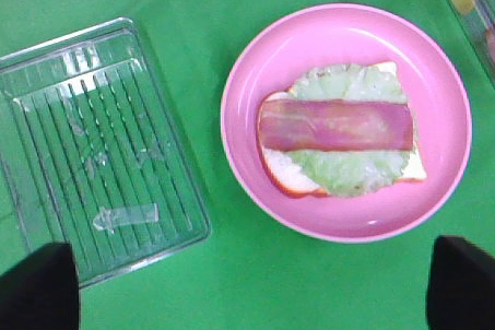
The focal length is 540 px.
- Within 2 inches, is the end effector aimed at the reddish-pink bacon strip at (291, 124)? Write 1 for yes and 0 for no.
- 0
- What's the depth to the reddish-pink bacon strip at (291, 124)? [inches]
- Its depth is about 17.8 inches.
